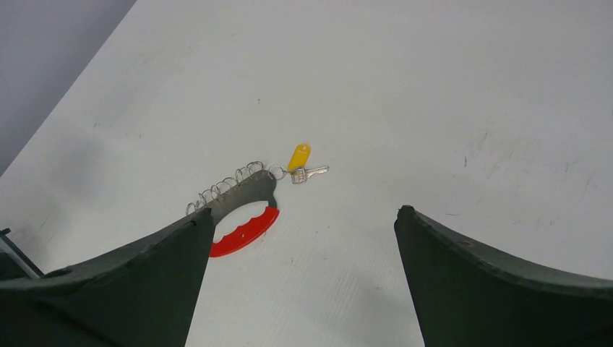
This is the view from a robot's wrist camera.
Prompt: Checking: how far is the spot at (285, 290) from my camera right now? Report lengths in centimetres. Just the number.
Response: 37.8

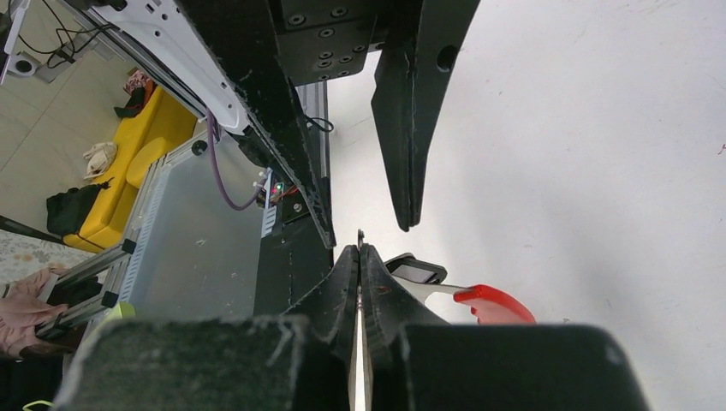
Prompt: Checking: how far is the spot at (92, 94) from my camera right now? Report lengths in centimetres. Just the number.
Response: 279.0

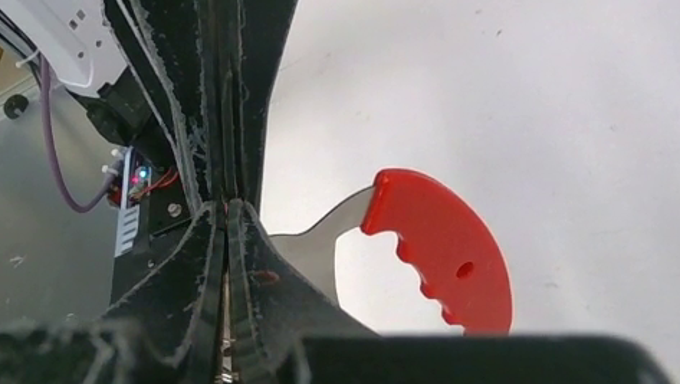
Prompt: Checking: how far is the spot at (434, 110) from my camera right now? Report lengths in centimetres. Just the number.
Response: 52.9

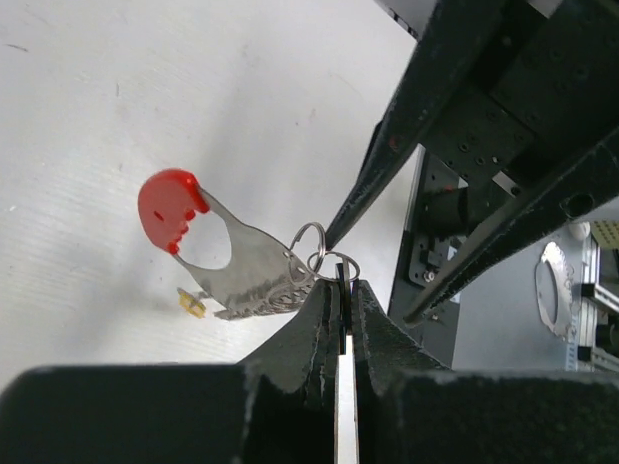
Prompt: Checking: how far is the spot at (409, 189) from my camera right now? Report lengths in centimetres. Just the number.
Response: 55.7

